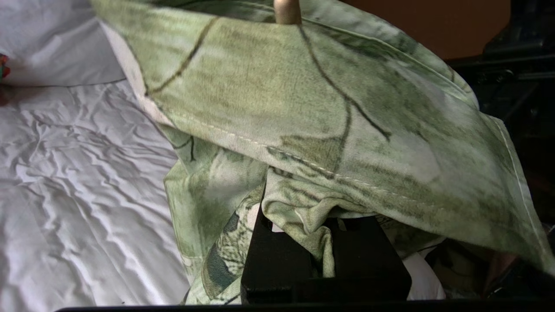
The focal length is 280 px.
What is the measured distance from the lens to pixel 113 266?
17.13 inches

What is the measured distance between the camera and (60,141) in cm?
61.1

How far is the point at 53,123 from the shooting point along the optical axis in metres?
0.65

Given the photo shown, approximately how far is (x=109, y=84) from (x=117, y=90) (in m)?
0.04

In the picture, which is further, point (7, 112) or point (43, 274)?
point (7, 112)

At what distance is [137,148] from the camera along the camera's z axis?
0.66m

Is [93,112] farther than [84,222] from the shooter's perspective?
Yes

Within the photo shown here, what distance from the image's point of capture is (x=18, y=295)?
0.37m

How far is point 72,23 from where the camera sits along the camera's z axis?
2.424ft

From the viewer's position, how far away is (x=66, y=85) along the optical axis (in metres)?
0.77

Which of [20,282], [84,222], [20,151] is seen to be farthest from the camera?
[20,151]

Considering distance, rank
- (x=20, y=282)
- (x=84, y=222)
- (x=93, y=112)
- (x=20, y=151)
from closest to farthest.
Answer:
(x=20, y=282)
(x=84, y=222)
(x=20, y=151)
(x=93, y=112)

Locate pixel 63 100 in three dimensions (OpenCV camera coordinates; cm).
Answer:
(-55.6, -15.5, 72.0)

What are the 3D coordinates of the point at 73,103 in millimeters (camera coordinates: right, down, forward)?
(-532, -148, 724)

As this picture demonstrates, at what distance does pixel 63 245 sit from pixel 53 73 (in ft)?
1.74

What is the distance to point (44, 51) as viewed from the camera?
0.70 meters

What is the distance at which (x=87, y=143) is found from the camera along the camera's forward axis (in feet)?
2.05

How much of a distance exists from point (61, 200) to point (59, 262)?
0.424 ft

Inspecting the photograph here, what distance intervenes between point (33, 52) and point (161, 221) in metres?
0.57

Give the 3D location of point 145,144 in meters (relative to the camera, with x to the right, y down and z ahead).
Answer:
(-0.321, -0.038, 0.682)

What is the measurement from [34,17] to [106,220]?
0.57 metres

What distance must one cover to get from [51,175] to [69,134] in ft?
0.46

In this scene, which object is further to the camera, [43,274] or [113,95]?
[113,95]
